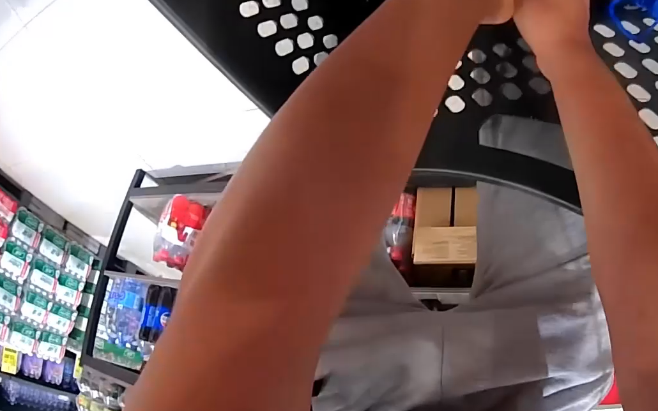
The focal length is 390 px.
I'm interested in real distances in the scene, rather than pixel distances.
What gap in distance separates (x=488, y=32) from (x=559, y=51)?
0.658 ft

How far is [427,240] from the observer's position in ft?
3.222

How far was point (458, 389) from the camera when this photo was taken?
313 millimetres

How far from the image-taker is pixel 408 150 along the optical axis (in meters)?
0.169

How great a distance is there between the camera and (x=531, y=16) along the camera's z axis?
25.2 cm

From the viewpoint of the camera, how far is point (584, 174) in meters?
0.213

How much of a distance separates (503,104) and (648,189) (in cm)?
19.9

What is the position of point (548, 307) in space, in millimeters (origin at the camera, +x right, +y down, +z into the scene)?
(196, 93, 307)

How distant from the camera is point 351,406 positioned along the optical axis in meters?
0.370

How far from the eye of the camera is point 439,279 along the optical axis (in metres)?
1.059

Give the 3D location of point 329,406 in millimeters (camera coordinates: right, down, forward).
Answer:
(-8, 211, 379)

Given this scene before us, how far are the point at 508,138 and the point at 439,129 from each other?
132 mm

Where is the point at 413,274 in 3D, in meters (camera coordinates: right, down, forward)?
(0.229, 0.190, 1.055)

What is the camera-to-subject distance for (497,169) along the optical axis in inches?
13.50

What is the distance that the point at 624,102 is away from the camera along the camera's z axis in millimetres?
193
